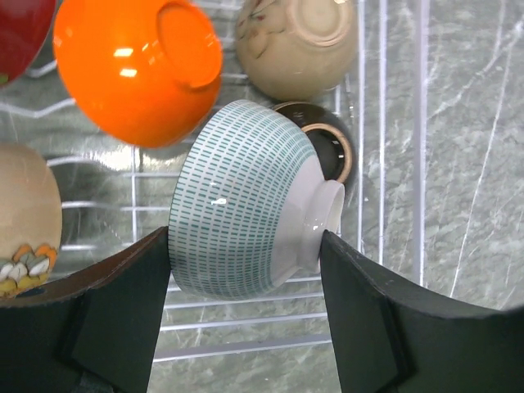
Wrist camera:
Operator: Give me the direct distance from the pale teal bowl located at (x=233, y=196) to the dark red bowl located at (x=20, y=33). In centimeters, please. Just the number.
Robot: 17.4
Operator: Who is nearer to the camera, the pale teal bowl located at (x=233, y=196) or the dark red bowl located at (x=20, y=33)?
Robot: pale teal bowl
Operator: Not the length, the width: how wide is the pale teal bowl located at (x=233, y=196)? In centimeters, please. Just the number.
Robot: 6.6
